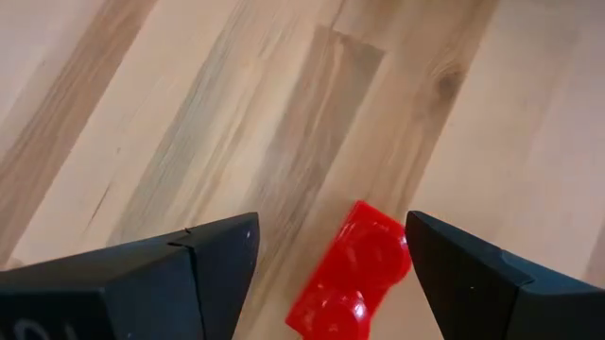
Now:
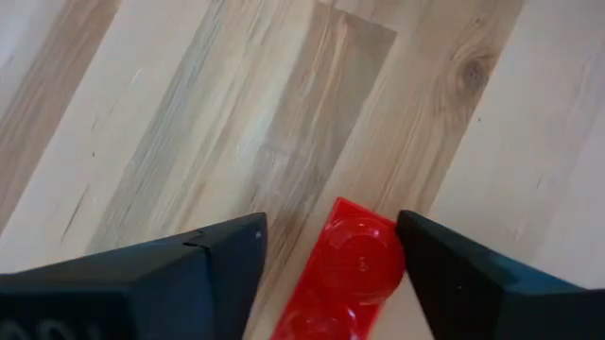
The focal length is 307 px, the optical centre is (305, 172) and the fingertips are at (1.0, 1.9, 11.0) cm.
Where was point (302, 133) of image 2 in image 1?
[306, 133]
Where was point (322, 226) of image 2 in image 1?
[323, 212]
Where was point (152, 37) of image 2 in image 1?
[174, 49]
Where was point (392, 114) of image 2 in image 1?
[381, 119]
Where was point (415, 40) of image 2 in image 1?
[399, 58]
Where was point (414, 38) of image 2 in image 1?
[398, 56]
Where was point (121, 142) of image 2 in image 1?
[145, 138]
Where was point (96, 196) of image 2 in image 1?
[121, 187]
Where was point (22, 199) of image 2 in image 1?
[50, 188]
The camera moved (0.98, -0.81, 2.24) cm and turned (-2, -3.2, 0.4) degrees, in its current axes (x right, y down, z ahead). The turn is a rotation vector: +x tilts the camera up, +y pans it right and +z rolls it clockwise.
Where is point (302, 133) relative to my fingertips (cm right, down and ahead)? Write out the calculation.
Match in image 1: (306, 133)
Lens distortion: small
Without the rotation = (306, 133) rotated by (2, 3.2, -0.4) degrees = (323, 122)
Disparity in x = 323 - 302 = 21 px
Pixels from centre = 323 - 305 = 18 px
Depth = (focal length * move right - pixels from centre * move ahead) / disparity = (307 * 0.98 - 18 * 2.24) / 21 = (300.86 - 40.32) / 21 = 260.54 / 21 = 12.4 cm
Right of the camera = (x - centre x) * depth / focal length = (302 - 305) * 12.4 / 307 = -0.1 cm
Down from the camera = (y - centre y) * depth / focal length = (133 - 172) * 12.4 / 307 = -1.6 cm
From the fingertips = (right, down, depth) - fingertips = (-0.1, -1.6, 12.4) - (1.0, 1.9, 11.0) = (-1.1, -3.5, 1.4) cm
Would the fingertips close on that exact spot? no
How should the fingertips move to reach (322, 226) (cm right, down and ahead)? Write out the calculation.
Match in image 1: (323, 212)
Lens distortion: small
Without the rotation = (323, 212) rotated by (2, 3.2, -0.4) degrees = (340, 201)
Disparity in y = 201 - 226 = -25 px
Pixels from centre = 201 - 172 = 29 px
Depth = (focal length * move down - pixels from centre * move ahead) / disparity = (307 * (-0.81) - 29 * 2.24) / (-25) = (-248.67 - 64.96) / (-25) = -313.63 / (-25) = 12.5 cm
Right of the camera = (x - centre x) * depth / focal length = (322 - 305) * 12.5 / 307 = 0.7 cm
Down from the camera = (y - centre y) * depth / focal length = (226 - 172) * 12.5 / 307 = 2.2 cm
From the fingertips = (right, down, depth) - fingertips = (0.7, 2.2, 12.5) - (1.0, 1.9, 11.0) = (-0.3, 0.3, 1.5) cm
Would the fingertips close on that exact spot? maybe
